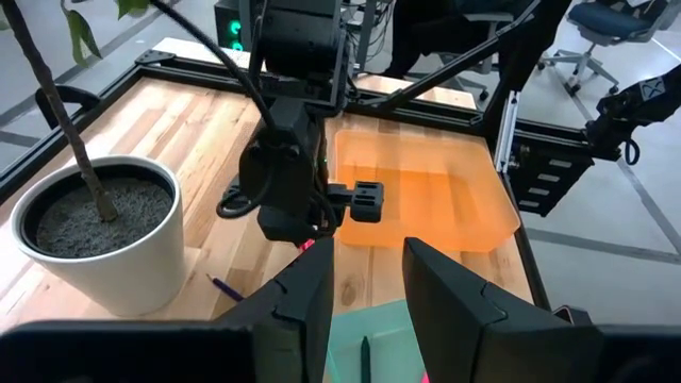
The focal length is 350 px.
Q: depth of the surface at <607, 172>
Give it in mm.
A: 2282 millimeters
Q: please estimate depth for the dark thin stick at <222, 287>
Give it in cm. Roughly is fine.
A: 42 centimeters
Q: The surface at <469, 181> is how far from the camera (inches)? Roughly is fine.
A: 24 inches
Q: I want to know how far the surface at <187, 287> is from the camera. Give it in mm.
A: 413 millimeters
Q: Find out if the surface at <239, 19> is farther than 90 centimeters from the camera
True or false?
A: true
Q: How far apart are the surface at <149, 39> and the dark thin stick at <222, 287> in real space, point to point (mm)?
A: 3021 millimeters
